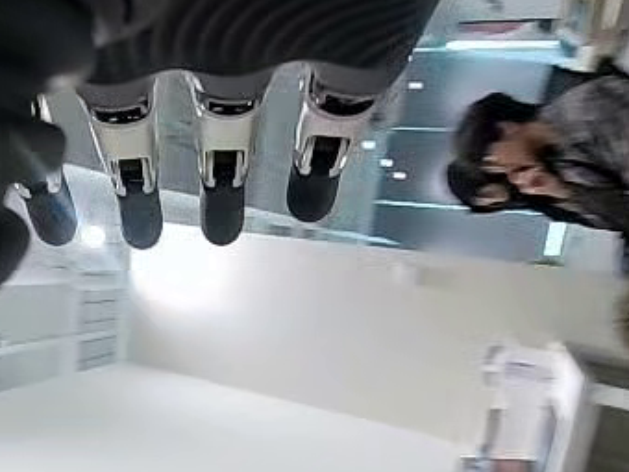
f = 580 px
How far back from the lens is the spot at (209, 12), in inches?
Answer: Depth: 3.2 in.
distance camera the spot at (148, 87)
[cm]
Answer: I'd estimate 12.1 cm.
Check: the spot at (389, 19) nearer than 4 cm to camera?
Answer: No
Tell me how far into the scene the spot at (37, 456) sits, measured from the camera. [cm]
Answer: Depth: 128.5 cm.
